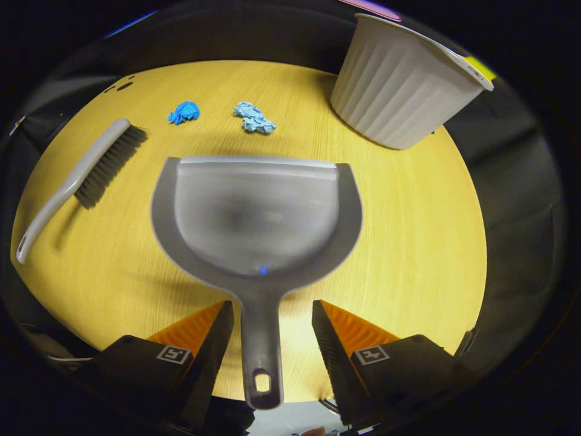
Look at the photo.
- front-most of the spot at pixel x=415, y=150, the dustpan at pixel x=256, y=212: The dustpan at pixel x=256, y=212.
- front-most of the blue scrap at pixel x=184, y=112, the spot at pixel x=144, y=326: The spot at pixel x=144, y=326.
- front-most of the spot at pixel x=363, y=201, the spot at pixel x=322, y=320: The spot at pixel x=322, y=320.
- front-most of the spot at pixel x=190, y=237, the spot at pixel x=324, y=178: The spot at pixel x=190, y=237.
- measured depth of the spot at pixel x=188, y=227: 18 cm.
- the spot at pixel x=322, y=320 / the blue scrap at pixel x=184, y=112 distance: 33 cm.
